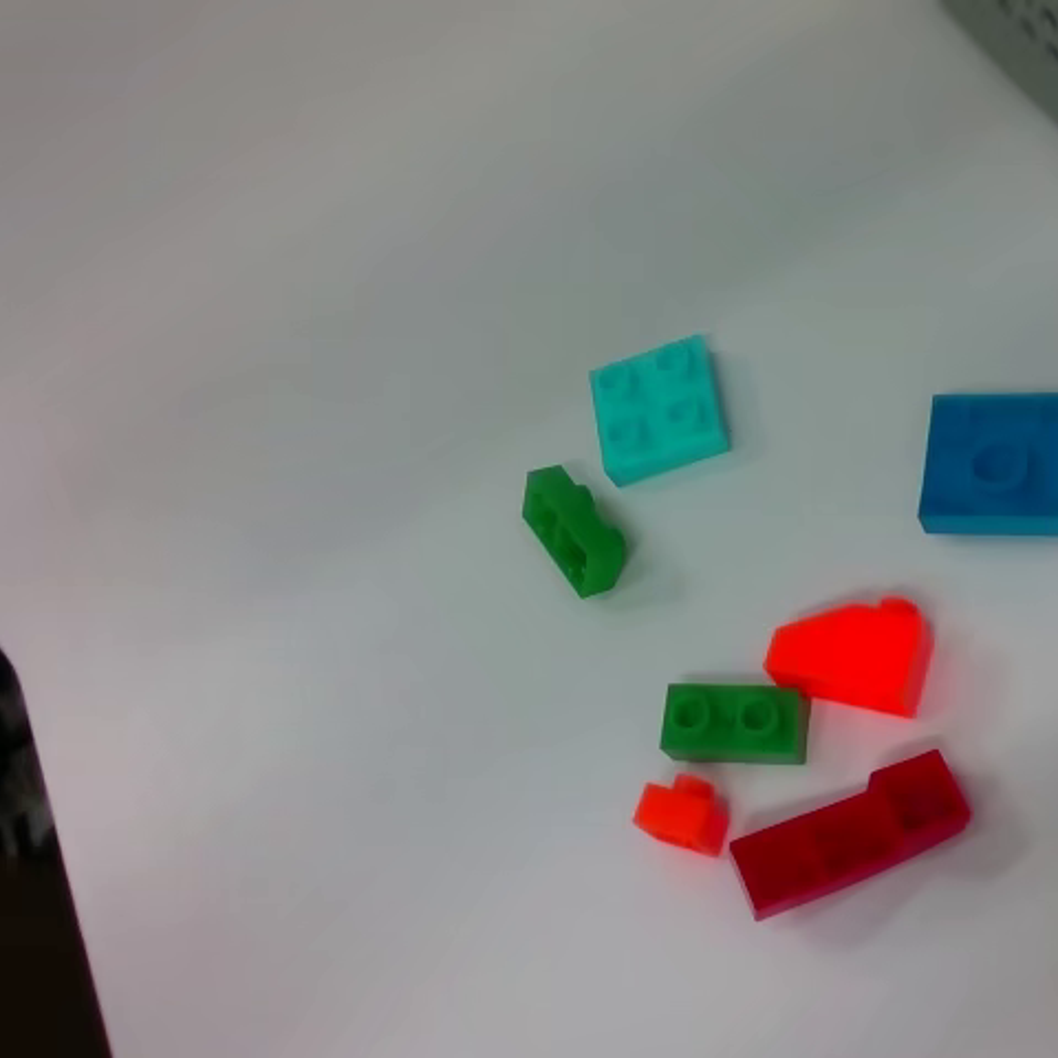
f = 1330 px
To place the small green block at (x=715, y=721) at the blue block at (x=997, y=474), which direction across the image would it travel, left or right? right
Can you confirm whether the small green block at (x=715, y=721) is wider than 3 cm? no
